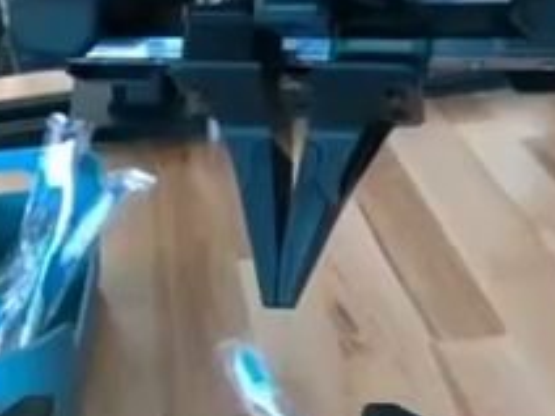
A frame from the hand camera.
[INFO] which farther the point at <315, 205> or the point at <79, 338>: point at <79, 338>
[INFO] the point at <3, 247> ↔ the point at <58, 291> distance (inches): 4
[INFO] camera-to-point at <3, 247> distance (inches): 21
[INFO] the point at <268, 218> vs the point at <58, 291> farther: point at <58, 291>
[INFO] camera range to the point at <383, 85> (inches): 10
